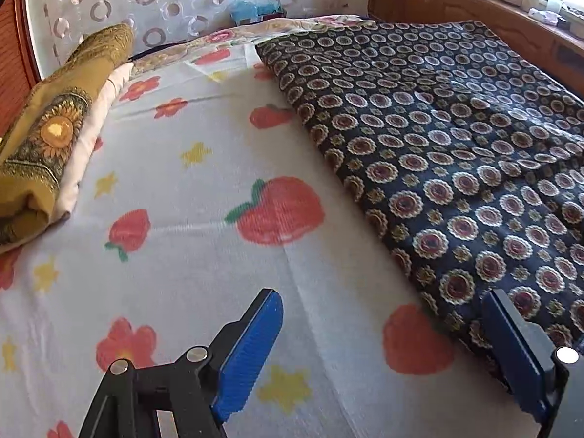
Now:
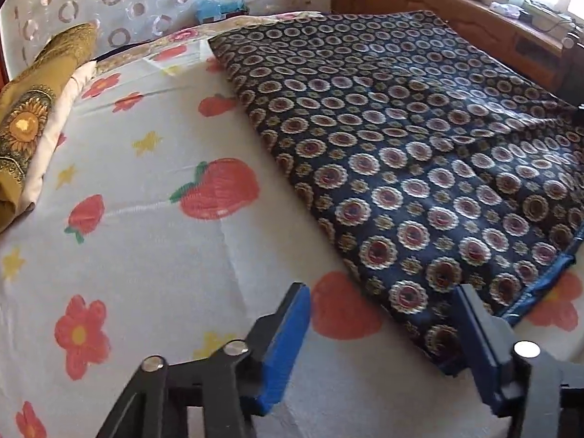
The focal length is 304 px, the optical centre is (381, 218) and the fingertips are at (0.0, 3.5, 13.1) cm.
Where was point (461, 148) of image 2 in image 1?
[528, 173]
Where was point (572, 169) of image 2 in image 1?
out of view
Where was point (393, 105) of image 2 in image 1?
[456, 124]
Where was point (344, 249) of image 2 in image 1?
[423, 282]
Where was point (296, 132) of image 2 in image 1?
[364, 153]
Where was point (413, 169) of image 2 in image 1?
[485, 195]
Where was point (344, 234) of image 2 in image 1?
[423, 267]
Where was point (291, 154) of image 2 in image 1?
[361, 178]
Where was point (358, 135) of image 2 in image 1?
[428, 158]
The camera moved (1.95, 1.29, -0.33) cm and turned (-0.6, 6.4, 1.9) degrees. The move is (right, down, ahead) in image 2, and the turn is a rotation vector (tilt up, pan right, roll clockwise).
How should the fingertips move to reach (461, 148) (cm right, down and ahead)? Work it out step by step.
Same point in image 1: (528, 173)
Lens distortion: too large to triangulate
Estimated depth ~ 18.6 cm
Right of the camera ~ 5.1 cm
Down from the camera ~ -4.5 cm
From the fingertips = (right, down, depth) - fingertips = (5.1, -4.5, 18.6) - (0.0, 3.5, 13.1) = (5.1, -8.0, 5.5) cm
Between the fingers? no
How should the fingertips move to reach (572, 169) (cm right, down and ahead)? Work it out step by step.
Same point in image 1: out of view, so can't triangulate
Estimated depth ~ 19.5 cm
Right of the camera ~ 14.5 cm
Down from the camera ~ -3.7 cm
From the fingertips = (right, down, depth) - fingertips = (14.5, -3.7, 19.5) - (0.0, 3.5, 13.1) = (14.5, -7.2, 6.4) cm
Between the fingers? no
